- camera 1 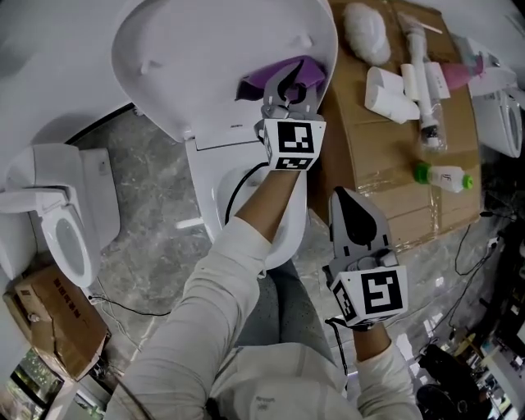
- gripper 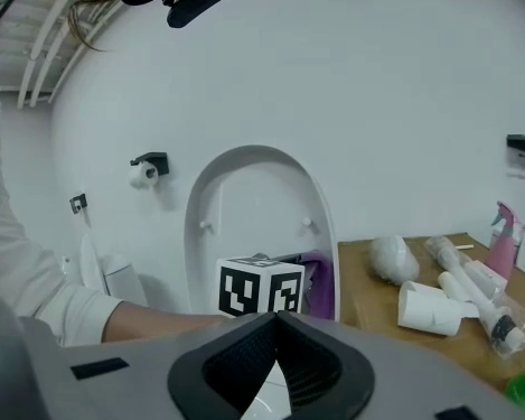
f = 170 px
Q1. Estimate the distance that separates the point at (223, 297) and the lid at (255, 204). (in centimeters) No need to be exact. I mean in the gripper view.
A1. Somewhere around 23cm.

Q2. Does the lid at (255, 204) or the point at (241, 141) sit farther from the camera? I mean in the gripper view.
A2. The point at (241, 141) is the farther one.

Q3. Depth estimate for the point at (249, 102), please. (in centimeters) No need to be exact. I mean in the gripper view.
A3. The depth is 58cm.

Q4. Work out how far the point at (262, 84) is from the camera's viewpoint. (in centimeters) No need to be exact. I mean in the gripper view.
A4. Roughly 55cm from the viewpoint.

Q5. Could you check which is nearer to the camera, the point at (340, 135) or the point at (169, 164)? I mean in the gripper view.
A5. That would be the point at (340, 135).

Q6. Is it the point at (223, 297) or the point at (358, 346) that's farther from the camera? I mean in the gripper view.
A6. My answer is the point at (223, 297).

